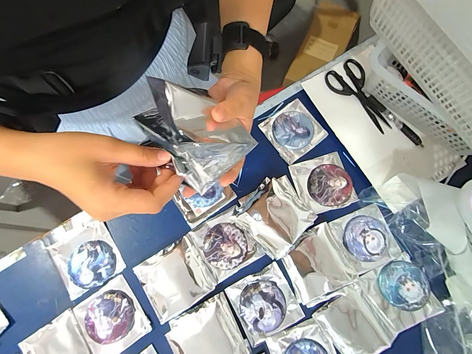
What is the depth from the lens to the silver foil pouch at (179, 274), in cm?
37.9
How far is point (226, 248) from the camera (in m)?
0.39
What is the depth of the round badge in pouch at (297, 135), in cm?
43.5
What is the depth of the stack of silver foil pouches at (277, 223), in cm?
38.8
